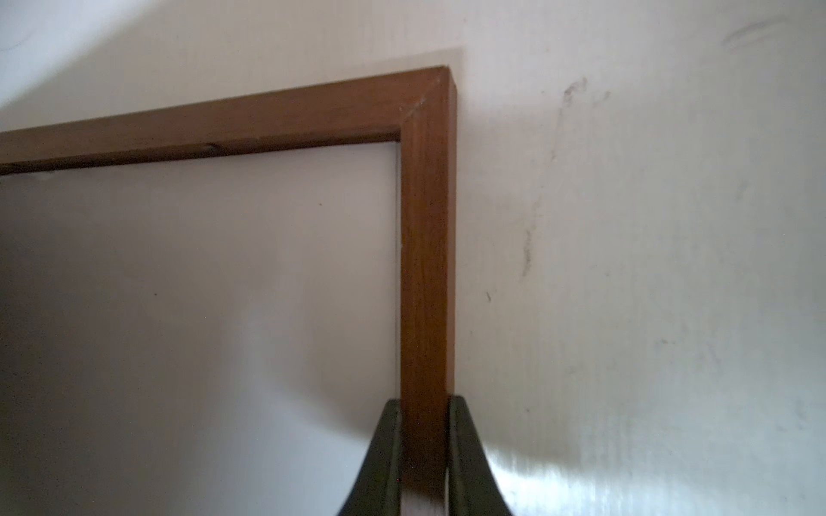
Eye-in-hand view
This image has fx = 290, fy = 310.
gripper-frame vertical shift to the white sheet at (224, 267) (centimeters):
up 2.7
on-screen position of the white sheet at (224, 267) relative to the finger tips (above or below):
above
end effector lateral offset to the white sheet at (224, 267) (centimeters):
left 8.2
